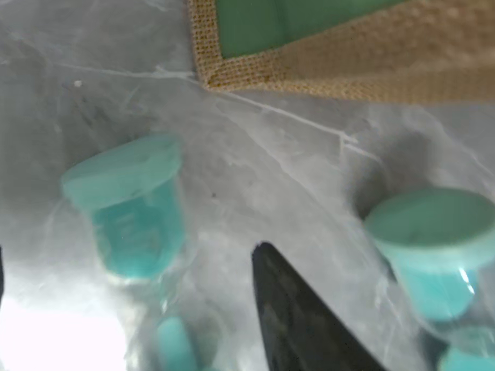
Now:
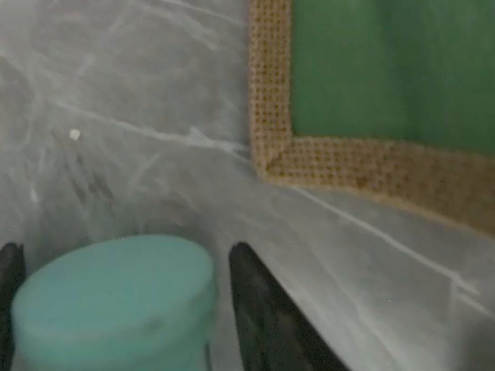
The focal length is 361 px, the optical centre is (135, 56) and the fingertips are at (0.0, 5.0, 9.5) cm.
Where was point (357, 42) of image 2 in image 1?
out of view
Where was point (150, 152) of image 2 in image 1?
[131, 87]
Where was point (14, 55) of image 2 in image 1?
[27, 37]
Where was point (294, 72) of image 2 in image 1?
[218, 18]
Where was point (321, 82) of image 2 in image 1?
[234, 20]
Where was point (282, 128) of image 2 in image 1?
[215, 55]
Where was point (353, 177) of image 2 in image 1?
[262, 77]
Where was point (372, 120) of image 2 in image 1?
[267, 39]
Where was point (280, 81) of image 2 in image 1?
[211, 25]
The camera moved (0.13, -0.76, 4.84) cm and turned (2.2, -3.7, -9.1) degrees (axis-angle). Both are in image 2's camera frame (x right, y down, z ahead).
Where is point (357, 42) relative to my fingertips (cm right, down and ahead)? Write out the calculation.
In image 1: out of view, so can't triangulate
Depth ≈ 9.1 cm
Right of the camera = (x - centre x) · depth / focal length = (357 - 135) · 9.1 / 361 = 5.6 cm
Down from the camera = (y - centre y) · depth / focal length = (42 - 56) · 9.1 / 361 = -0.4 cm
From the fingertips = (right, down, depth) - fingertips = (5.6, -0.4, 9.1) - (0.0, 5.0, 9.5) = (5.6, -5.4, -0.4) cm
Would the fingertips close on that exact spot? no
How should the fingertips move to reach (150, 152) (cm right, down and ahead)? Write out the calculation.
In image 1: (131, 87)
Lens distortion: small
Without the rotation = (131, 87) rotated by (-2.2, 3.7, 9.1) degrees = (148, 102)
Shift in y = 102 - 152 = -50 px
Pixels from centre = 102 - 56 = 46 px
Depth = (focal length · move down - pixels from centre · move ahead) / shift = (361 · (-0.76) - 46 · 4.84) / (-50) = (-274.36 - 222.64) / (-50) = -497 / (-50) = 9.9 cm
Right of the camera = (x - centre x) · depth / focal length = (150 - 135) · 9.9 / 361 = 0.4 cm
Down from the camera = (y - centre y) · depth / focal length = (152 - 56) · 9.9 / 361 = 2.6 cm
From the fingertips = (right, down, depth) - fingertips = (0.4, 2.6, 9.9) - (0.0, 5.0, 9.5) = (0.4, -2.4, 0.4) cm
Would the fingertips close on that exact spot? no
